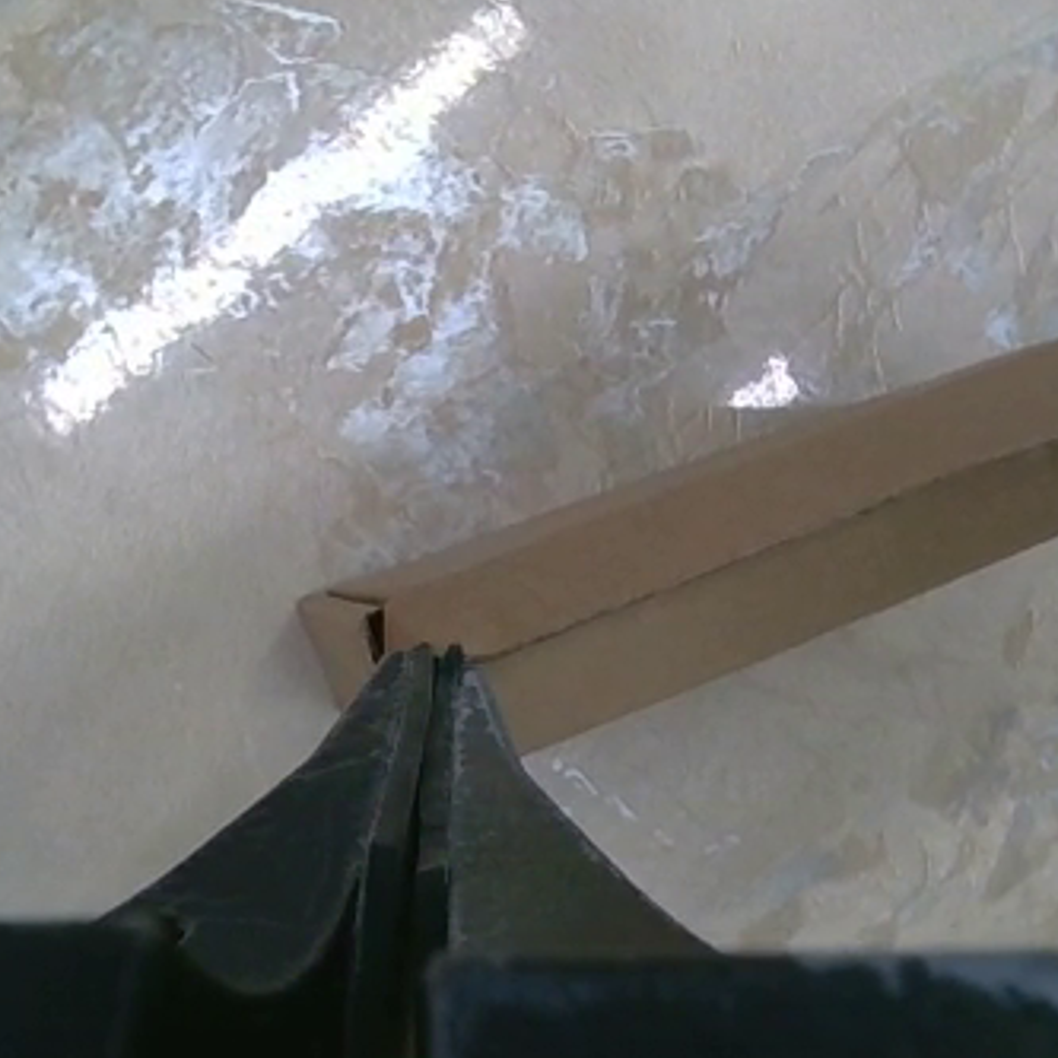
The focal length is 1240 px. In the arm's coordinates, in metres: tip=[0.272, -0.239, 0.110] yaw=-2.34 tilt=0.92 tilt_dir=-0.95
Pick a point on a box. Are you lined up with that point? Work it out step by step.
Box: pixel (633, 595)
Spot straight below the gripper: (341, 634)
Error right in the picture ≈ 0.030 m
Error up in the picture ≈ 0.011 m
Picture right, in the arm's axes = (cos(yaw), sin(yaw)) = (cos(-2.34), sin(-2.34)) = (-0.696, -0.718)
Picture up, in the arm's axes = (-sin(yaw), cos(yaw)) = (0.718, -0.696)
Move = error right * picture right + error up * picture up = 0.030 * (-0.696, -0.718) + 0.011 * (0.718, -0.696) = (-0.013, -0.029) m
Target = tip + move = (0.272, -0.239) + (-0.013, -0.029) = (0.259, -0.268) m
Length of the move = sqrt((-0.013)^2 + (-0.029)^2) = 0.032 m
Lined up (within 0.02 m)? 0.032 >= 0.02, so no
